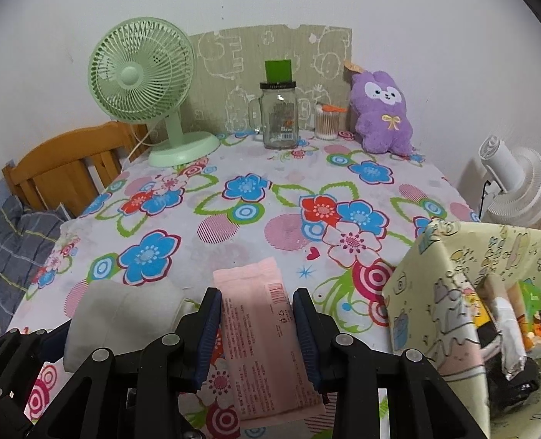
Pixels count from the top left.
Query: how far away is the pink packet at (262,340) from the camera in this shot
A: 5.2 cm B: 10.2 cm
Result: B
Query: What is the depth value of the point at (353,339)?
A: 14.5 cm B: 7.6 cm
Result: B
Query: How far away does the yellow cartoon-print box at (446,298) sit from the point where this was shot?
A: 9.3 cm B: 13.2 cm
Result: A
